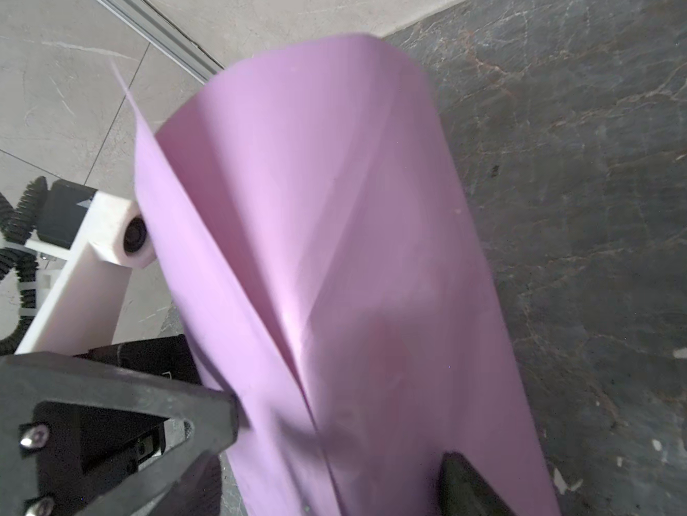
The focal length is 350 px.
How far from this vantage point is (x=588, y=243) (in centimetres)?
19.5

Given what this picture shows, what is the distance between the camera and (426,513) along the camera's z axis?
8.1 centimetres

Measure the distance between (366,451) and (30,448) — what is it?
110 millimetres

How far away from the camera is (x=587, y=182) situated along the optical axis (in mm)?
207

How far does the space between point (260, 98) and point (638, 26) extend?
0.838 ft

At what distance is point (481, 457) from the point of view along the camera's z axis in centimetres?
9.5

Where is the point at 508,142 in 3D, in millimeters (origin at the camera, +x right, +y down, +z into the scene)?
(116, -76, 252)

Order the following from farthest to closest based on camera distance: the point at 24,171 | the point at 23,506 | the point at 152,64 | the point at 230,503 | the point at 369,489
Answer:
1. the point at 152,64
2. the point at 24,171
3. the point at 230,503
4. the point at 23,506
5. the point at 369,489

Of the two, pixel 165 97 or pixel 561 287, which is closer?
pixel 561 287

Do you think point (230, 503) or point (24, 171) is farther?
point (24, 171)

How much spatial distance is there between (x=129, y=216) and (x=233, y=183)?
0.351 feet

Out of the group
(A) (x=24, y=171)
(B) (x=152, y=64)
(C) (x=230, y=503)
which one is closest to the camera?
(C) (x=230, y=503)

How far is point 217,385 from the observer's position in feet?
0.410

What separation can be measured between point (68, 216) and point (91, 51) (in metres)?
0.558

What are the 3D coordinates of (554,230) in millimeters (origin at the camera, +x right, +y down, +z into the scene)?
(123, -15, 209)

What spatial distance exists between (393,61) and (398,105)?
0.038 ft

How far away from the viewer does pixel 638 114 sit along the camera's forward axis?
7.97 inches

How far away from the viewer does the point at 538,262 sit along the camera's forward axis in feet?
0.686

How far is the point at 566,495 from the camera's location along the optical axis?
16.3 centimetres

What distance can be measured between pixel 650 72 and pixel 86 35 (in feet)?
2.336

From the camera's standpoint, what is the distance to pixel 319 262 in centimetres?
8.1

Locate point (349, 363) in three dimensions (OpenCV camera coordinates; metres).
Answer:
(0.001, 0.023, 0.079)

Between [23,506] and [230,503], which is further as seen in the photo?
[230,503]
